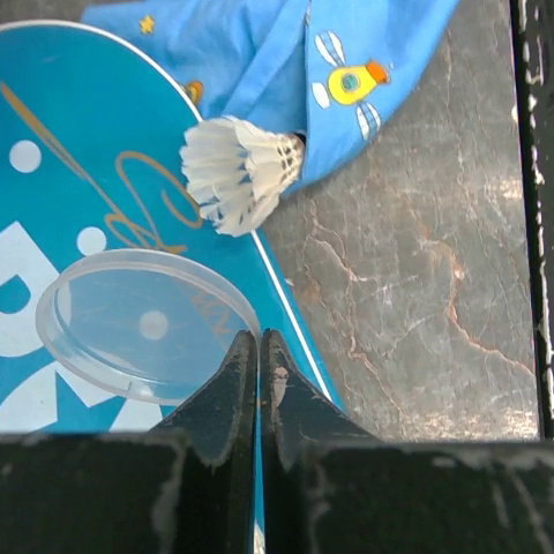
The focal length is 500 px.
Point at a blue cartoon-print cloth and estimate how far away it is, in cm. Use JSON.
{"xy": [304, 66], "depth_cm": 30.2}
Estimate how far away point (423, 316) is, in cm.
31.1
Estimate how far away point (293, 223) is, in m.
0.322
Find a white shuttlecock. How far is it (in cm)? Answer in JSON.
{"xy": [263, 158], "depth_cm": 25.6}
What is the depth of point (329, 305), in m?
0.316
